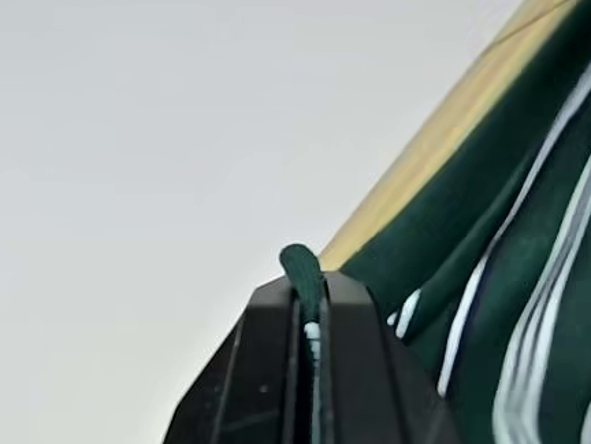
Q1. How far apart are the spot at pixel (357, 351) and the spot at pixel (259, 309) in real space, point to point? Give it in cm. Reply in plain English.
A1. It's about 2.0 centimeters.

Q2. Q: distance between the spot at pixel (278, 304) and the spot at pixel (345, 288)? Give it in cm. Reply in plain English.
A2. Roughly 1.2 centimeters.

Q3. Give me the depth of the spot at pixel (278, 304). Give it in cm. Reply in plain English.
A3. It's roughly 7.4 centimeters from the lens.

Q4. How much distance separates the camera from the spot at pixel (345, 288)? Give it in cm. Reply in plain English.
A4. About 7.3 centimeters from the camera.

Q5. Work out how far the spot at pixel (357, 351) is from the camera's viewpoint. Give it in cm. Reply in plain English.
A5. Roughly 6.2 centimeters.

